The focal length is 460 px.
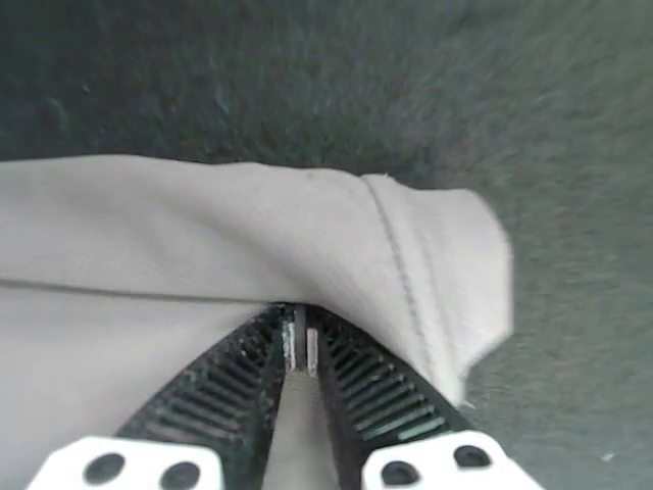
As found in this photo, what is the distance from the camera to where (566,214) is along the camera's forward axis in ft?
0.436

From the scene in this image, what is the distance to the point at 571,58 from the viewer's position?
0.121 m

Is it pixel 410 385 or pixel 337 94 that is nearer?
pixel 410 385

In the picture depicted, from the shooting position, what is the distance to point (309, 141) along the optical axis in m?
0.127

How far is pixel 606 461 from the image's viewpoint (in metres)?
0.155

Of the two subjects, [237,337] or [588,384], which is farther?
[588,384]

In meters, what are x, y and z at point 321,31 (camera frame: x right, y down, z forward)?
(0.000, -0.053, 0.119)

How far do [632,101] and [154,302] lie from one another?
14.2cm

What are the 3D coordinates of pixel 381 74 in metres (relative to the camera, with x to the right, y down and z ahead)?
(0.016, -0.043, 0.122)

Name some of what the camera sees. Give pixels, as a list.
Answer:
- fabric [154,235]

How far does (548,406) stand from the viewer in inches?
5.84

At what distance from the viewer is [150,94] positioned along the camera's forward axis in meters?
0.123

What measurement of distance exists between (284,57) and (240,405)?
85 millimetres

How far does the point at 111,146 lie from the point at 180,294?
0.146 feet

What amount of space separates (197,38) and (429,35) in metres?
0.059

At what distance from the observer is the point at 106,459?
0.247 ft

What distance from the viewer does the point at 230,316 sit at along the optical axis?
0.438 ft
